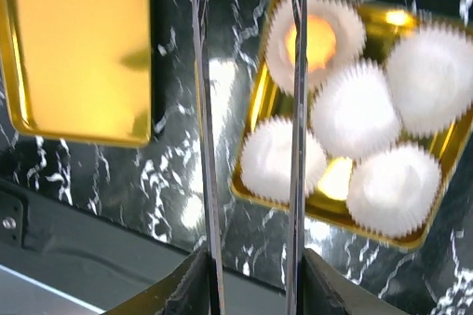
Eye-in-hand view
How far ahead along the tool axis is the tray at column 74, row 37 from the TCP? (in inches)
11.3 in
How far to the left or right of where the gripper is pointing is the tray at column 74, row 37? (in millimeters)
185 mm to the left
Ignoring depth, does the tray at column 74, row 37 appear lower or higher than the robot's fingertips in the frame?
higher
